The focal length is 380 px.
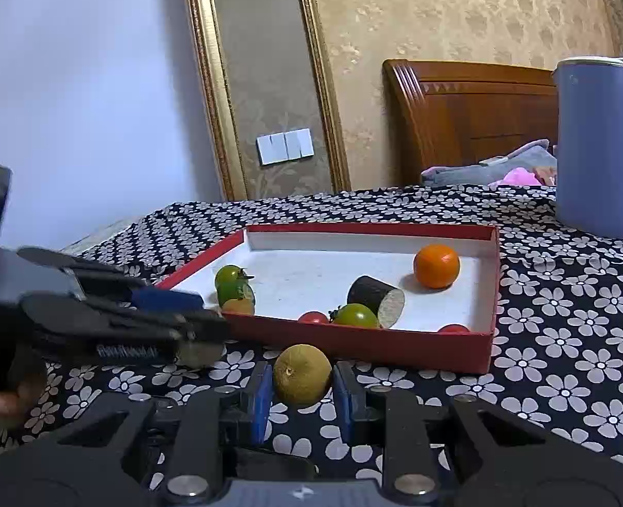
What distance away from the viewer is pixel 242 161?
1148mm

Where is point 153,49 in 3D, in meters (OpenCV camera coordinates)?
(-0.497, -0.661, 1.038)

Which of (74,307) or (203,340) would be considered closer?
(74,307)

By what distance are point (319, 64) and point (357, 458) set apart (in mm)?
1195

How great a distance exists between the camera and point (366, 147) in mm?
1308

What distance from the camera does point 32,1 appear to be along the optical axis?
2.540 feet

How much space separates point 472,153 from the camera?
1.327 metres

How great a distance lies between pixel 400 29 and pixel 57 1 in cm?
120.1

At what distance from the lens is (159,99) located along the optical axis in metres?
1.090

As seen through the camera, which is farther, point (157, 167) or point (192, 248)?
point (157, 167)

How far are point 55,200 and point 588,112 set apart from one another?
4.193ft

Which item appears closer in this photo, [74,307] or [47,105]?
[74,307]

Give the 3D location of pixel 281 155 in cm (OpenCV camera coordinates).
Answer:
(-9.1, -30.4, 118.0)

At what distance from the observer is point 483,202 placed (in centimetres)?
58.0

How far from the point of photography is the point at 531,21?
1434 mm

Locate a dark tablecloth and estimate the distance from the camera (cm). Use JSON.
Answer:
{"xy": [590, 348], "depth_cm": 21.7}

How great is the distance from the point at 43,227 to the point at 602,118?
4.349 feet

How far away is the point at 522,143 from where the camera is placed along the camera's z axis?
4.615ft

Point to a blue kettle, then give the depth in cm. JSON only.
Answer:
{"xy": [608, 147], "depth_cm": 36.0}

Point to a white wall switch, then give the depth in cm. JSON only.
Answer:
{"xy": [285, 145], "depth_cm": 117.5}
